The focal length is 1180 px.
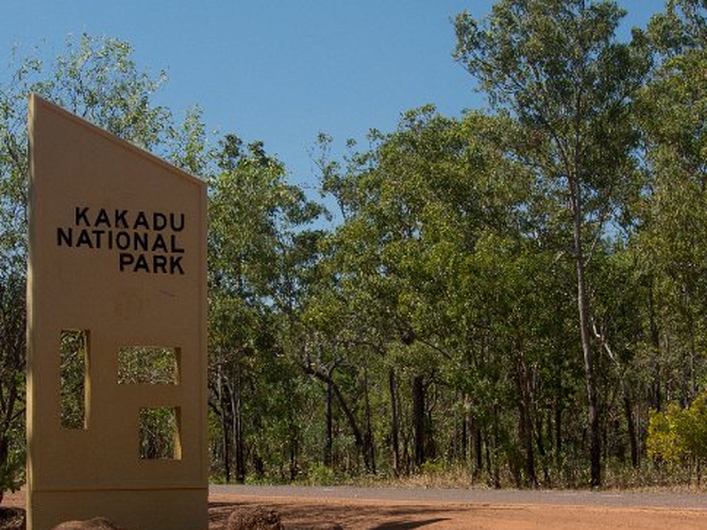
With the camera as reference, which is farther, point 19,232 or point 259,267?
point 259,267

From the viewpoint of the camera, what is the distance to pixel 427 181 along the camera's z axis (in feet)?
117

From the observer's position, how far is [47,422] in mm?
15156

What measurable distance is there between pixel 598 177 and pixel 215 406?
19300 millimetres

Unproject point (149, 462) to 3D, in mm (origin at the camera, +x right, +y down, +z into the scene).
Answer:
(-2727, 2638, 15753)

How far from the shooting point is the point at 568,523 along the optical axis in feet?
49.1

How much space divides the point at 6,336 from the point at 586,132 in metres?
16.5

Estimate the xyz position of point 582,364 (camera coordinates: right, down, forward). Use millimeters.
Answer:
(6495, 2824, 33521)

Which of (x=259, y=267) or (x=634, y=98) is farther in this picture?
(x=259, y=267)

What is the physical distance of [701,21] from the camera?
27.3 m

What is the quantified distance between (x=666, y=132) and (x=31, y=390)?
2427cm

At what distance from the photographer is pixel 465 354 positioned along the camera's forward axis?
2930 centimetres

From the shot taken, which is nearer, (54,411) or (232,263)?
(54,411)

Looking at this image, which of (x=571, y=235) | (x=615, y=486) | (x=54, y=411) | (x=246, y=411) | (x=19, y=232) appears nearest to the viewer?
(x=54, y=411)

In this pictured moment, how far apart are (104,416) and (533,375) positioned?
59.1 feet

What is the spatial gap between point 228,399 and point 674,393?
1724 cm

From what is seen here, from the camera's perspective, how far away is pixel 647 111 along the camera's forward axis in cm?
3545

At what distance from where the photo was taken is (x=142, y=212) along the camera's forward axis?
16242 mm

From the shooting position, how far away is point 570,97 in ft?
99.0

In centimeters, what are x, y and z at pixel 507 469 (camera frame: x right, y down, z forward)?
(419, 556, 3193)

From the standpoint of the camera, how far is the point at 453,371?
1109 inches

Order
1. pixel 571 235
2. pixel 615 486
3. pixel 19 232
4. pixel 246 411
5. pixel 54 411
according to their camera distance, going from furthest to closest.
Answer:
pixel 246 411
pixel 571 235
pixel 615 486
pixel 19 232
pixel 54 411

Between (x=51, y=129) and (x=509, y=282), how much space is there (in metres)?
14.2
